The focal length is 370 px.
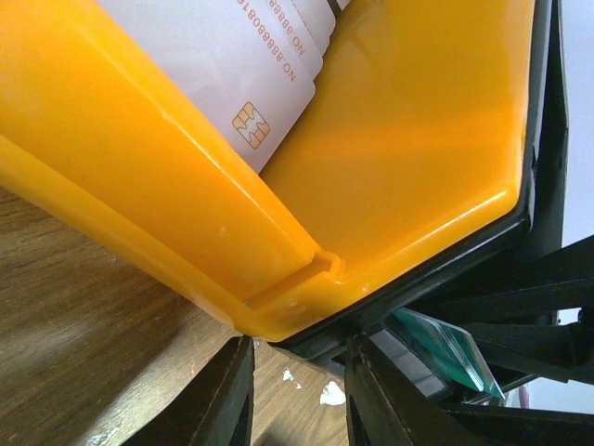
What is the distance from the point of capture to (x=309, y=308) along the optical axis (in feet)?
0.265

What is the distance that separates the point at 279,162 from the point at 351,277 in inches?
1.89

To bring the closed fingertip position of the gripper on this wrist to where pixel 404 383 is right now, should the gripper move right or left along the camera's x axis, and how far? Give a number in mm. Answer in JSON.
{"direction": "right", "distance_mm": 19}

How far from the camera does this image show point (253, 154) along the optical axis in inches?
4.17

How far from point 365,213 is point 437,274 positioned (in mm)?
21

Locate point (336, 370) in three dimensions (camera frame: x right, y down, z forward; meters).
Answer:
(0.012, 0.041, 0.105)

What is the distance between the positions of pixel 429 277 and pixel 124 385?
79 millimetres

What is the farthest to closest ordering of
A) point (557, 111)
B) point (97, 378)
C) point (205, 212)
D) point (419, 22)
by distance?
1. point (557, 111)
2. point (419, 22)
3. point (97, 378)
4. point (205, 212)

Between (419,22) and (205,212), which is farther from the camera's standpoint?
(419,22)

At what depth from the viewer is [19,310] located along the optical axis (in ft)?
0.245

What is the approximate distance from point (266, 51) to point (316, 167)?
36 millimetres

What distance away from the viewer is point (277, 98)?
107 mm

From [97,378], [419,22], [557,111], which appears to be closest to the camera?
[97,378]

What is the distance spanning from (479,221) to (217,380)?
6.2 centimetres

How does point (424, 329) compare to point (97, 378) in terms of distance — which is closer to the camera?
point (97, 378)

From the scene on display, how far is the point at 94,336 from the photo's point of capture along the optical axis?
8.6 centimetres

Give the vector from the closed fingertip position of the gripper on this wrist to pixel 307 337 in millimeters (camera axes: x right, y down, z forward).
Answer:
(2, -8, -8)

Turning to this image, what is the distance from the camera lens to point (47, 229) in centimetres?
7.8

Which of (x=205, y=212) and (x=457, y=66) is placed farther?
(x=457, y=66)

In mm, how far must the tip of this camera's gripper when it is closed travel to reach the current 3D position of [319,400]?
74

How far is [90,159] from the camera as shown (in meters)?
0.050

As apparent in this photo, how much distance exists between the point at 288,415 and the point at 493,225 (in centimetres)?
10.7

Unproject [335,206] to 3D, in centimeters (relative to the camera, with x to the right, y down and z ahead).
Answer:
(1.0, -0.5, 8.9)

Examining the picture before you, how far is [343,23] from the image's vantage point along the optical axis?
0.132 meters

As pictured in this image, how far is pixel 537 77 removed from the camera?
91mm

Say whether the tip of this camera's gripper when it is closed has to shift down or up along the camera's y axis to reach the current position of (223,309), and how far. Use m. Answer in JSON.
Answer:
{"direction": "up", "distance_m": 0.017}

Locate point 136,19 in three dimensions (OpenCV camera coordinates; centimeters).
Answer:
(-3.4, -4.4, 7.7)
